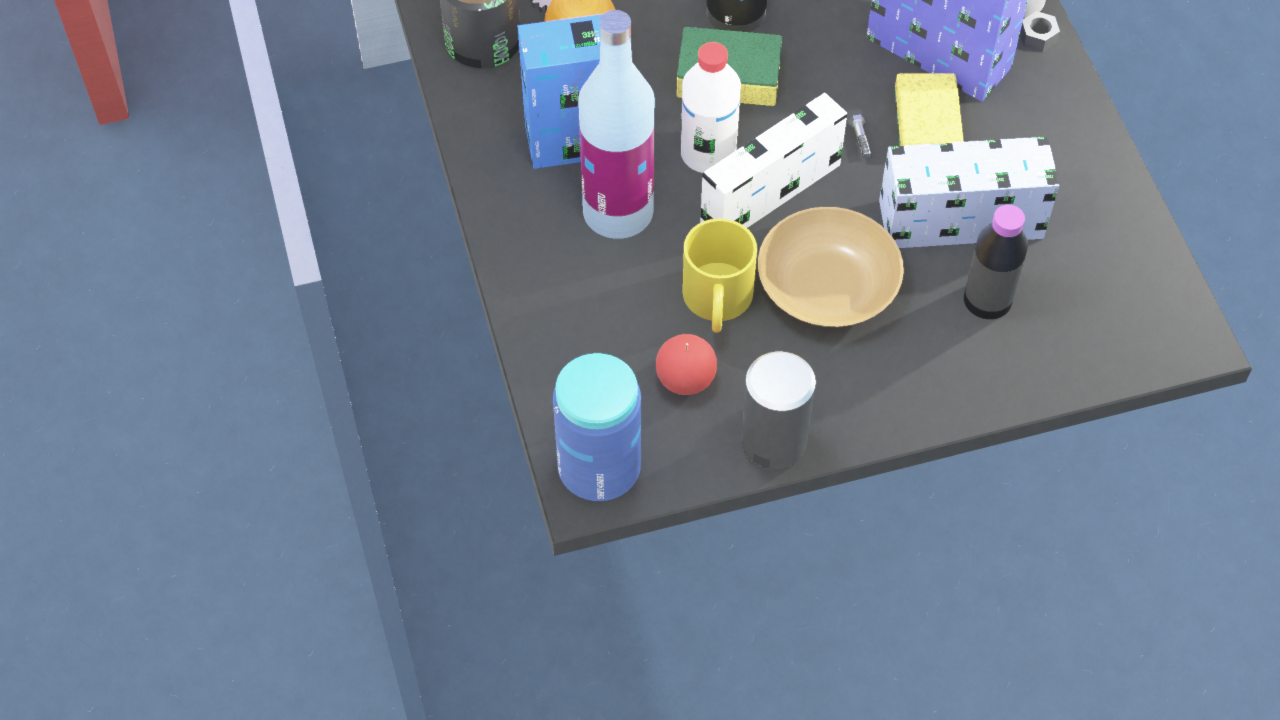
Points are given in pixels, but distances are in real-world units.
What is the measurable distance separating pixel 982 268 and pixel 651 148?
1.172ft

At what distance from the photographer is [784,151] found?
2.087 m

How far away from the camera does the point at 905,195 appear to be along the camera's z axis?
2052mm

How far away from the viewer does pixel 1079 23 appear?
11.050 ft

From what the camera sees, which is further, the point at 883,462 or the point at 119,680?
the point at 119,680

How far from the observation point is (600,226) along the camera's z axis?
212.9cm

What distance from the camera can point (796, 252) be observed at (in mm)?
2120

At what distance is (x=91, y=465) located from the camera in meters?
2.917

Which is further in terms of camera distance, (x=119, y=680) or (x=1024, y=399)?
(x=119, y=680)

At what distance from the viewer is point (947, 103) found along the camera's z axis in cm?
220.3

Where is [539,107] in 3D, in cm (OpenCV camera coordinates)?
(-10.6, -26.5, 210.2)

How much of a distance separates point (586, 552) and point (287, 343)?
0.577m

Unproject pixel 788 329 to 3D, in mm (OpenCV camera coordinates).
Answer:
(154, -32, 2078)

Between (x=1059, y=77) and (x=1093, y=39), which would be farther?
(x=1093, y=39)

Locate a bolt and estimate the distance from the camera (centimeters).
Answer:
(860, 134), 219.9 centimeters

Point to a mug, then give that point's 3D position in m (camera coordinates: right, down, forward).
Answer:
(719, 270), at (0.084, -0.094, 2.113)

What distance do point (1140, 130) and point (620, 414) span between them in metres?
1.682

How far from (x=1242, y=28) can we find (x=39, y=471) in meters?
2.068

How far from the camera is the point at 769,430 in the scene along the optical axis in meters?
1.923
